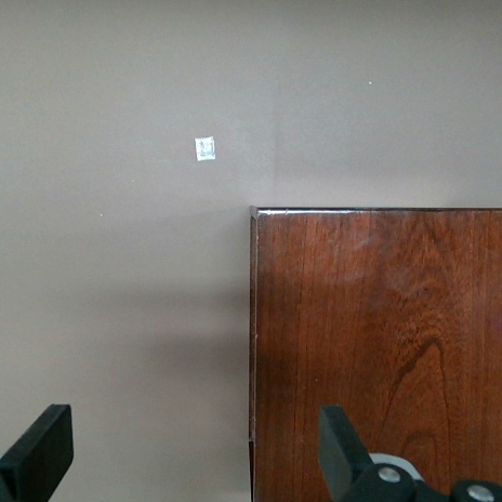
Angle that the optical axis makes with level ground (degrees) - 83°
